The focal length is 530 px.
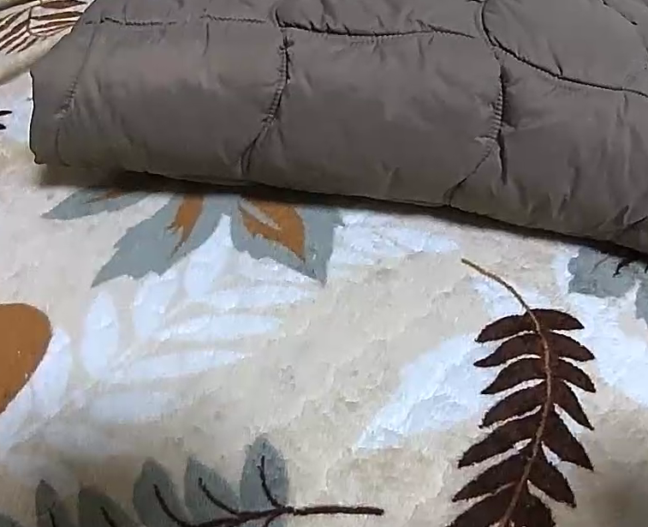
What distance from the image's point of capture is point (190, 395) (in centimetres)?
19.2

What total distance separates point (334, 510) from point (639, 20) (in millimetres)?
351

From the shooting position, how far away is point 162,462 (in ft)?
0.560

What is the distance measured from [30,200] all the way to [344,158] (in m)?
0.180

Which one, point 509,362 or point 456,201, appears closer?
point 509,362

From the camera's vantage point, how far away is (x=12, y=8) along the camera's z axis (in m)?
0.477

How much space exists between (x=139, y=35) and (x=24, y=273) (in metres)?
0.129

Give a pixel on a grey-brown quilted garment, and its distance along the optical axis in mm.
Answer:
(407,80), 223 mm

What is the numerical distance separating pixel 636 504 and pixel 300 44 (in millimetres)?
241

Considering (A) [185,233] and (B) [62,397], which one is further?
(A) [185,233]

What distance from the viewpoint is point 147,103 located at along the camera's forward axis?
9.00 inches

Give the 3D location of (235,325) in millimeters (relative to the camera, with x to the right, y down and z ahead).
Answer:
(-37, 25, 218)

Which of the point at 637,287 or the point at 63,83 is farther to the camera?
the point at 637,287

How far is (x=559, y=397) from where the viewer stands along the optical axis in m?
0.203

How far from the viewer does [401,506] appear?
0.540 feet

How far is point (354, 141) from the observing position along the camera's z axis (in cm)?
23.4

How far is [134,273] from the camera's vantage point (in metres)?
0.237

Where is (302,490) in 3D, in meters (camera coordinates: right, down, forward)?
(-0.008, 0.076, 0.167)
